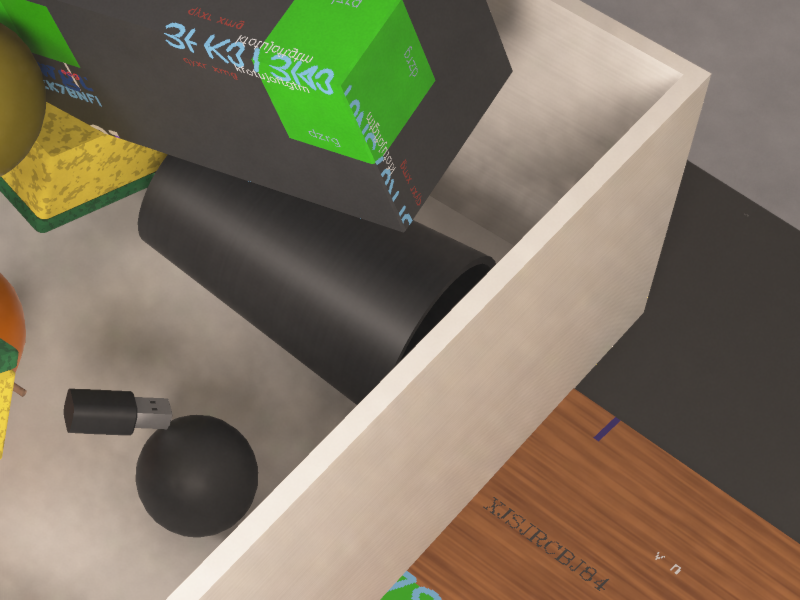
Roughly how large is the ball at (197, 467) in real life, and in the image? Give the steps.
Physical size: about 3.9 cm
Opposite edges: (197, 415), (197, 537)
Size in pixels = 537 - 415 = 122 px
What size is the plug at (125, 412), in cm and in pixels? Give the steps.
Physical size: about 3.4 cm
Opposite edges: (64, 410), (171, 415)
Size in pixels = sqrt((171 - 64)^2 + (415 - 410)^2) = 107 px
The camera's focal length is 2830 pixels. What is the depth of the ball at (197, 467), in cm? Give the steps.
Depth = focal length * physical size / size in pixels = 2830 * 3.9 / 122 = 90.5 cm
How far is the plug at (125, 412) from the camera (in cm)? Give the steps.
Depth = focal length * physical size / size in pixels = 2830 * 3.4 / 107 = 89.9 cm
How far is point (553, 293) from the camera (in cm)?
91.0
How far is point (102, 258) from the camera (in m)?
1.004
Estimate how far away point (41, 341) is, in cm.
97.5
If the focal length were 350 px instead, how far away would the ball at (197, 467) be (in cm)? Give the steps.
Depth = focal length * physical size / size in pixels = 350 * 3.9 / 122 = 11.2 cm
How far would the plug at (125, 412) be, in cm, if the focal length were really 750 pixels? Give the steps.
Depth = focal length * physical size / size in pixels = 750 * 3.4 / 107 = 23.8 cm
